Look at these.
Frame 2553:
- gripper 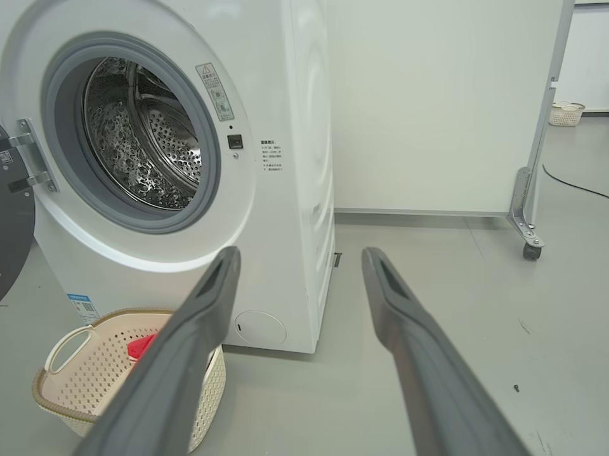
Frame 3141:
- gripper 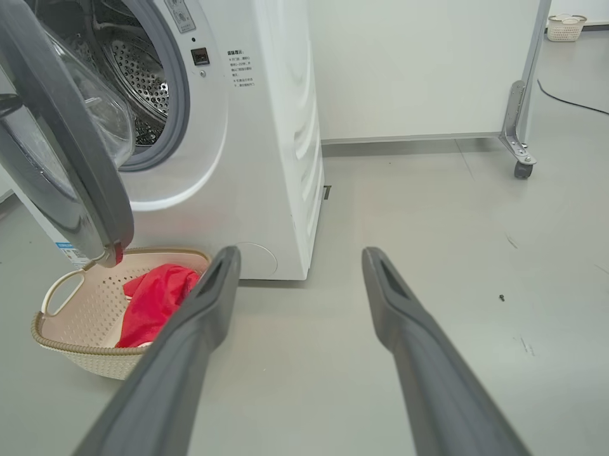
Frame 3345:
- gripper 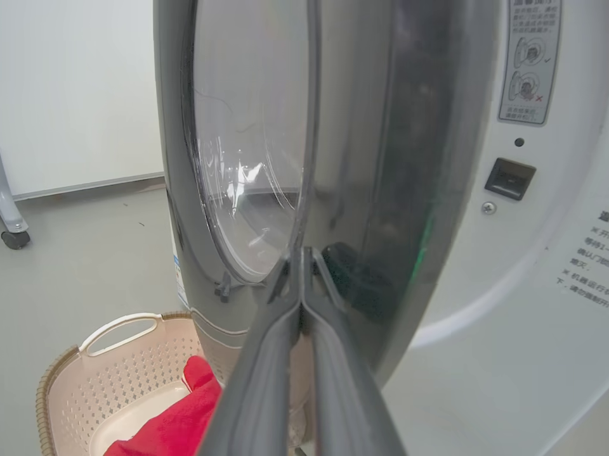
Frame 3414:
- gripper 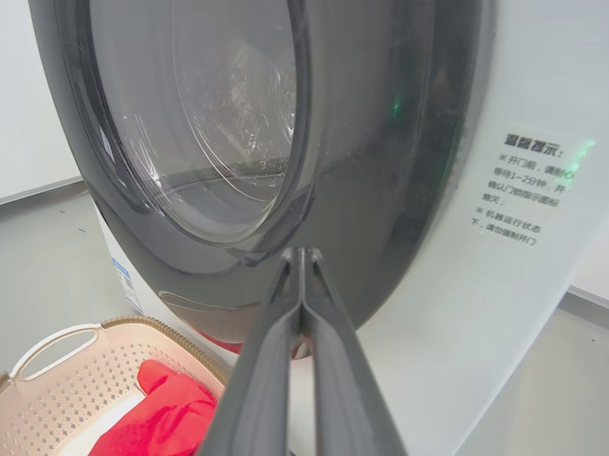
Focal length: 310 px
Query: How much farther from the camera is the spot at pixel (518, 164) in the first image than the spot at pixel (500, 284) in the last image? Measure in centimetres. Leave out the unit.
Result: 76.3
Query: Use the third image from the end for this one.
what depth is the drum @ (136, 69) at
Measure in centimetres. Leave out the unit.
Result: 72.9
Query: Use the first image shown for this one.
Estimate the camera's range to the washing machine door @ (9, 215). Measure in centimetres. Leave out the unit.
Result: 48.2
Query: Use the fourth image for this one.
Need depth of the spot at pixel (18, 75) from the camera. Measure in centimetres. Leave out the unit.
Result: 79.7
